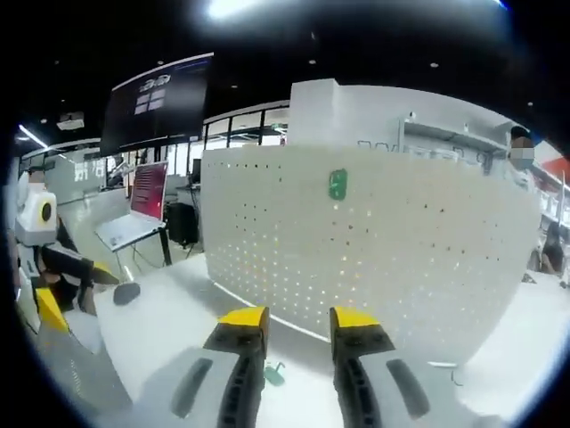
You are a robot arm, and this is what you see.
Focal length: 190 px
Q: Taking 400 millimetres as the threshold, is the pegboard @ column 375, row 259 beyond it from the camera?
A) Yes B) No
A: B)
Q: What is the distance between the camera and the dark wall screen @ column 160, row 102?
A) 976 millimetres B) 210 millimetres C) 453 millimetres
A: C)
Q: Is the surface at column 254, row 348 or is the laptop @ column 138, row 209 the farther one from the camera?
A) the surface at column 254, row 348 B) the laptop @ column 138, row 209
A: B)
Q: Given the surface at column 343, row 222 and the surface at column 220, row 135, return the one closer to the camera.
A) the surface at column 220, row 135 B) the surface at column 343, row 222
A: B)
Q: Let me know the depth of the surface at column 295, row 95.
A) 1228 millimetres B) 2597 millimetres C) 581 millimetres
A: B)
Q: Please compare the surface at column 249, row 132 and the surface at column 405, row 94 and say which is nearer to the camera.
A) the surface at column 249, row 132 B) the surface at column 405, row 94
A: B)
